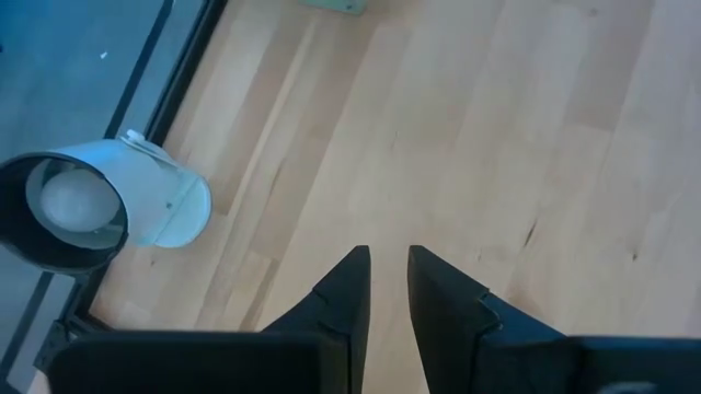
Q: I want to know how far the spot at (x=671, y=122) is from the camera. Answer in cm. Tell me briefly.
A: Looks like 33.3 cm.
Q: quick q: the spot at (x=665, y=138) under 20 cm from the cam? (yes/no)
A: no
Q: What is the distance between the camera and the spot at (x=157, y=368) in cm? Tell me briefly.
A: I'd estimate 3.6 cm.
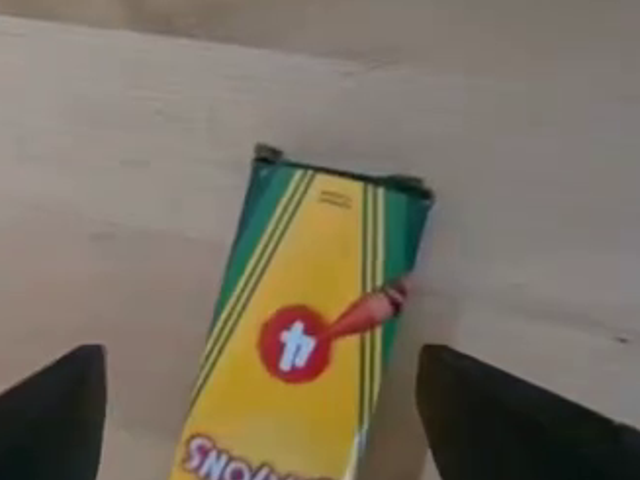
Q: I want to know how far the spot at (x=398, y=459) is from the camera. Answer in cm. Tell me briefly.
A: Looks like 13.7 cm.
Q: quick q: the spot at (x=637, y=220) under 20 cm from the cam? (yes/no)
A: yes
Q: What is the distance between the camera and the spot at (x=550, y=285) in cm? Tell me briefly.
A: I'd estimate 13.8 cm.
